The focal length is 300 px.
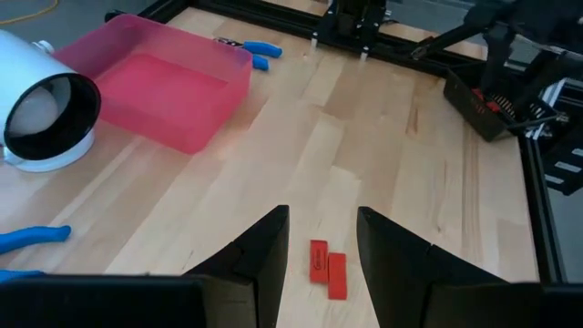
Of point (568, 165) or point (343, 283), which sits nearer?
point (343, 283)

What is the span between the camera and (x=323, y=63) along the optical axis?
587mm

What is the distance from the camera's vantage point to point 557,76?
37.7 cm

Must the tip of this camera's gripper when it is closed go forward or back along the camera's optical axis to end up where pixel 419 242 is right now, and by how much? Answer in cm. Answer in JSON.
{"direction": "back", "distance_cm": 3.4}

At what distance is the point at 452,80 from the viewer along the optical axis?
51.9 centimetres

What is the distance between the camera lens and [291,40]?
62.5cm

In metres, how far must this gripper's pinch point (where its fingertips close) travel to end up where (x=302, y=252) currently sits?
0.250

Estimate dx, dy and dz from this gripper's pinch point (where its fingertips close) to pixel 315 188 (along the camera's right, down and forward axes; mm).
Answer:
(19, 10, 295)

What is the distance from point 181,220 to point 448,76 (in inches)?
19.76

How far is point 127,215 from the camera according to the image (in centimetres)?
35.4

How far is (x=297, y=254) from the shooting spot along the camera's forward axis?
345mm

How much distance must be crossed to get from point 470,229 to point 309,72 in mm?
377

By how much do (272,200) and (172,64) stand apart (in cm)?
34.0

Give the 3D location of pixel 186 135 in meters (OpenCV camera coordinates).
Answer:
(-0.142, -0.042, 0.387)

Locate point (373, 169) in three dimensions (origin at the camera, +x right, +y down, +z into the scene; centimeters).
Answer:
(11.7, 0.4, 43.3)

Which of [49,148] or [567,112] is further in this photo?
[567,112]

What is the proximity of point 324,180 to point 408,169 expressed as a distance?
132 millimetres

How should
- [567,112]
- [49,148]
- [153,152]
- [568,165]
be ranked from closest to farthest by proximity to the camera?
[49,148] → [153,152] → [567,112] → [568,165]

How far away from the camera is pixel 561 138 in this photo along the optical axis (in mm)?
583

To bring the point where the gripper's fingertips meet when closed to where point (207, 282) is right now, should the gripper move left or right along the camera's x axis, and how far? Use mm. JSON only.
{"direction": "left", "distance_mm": 20}

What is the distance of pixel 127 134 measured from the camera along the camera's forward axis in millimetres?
429

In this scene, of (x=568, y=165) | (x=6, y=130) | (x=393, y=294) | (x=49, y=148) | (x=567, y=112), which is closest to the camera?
(x=393, y=294)

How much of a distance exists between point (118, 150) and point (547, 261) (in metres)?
0.580

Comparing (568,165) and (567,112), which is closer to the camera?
(567,112)

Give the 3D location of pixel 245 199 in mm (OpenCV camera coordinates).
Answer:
(-63, 42, 383)

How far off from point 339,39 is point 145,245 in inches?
20.22

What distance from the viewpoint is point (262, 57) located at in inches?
22.75
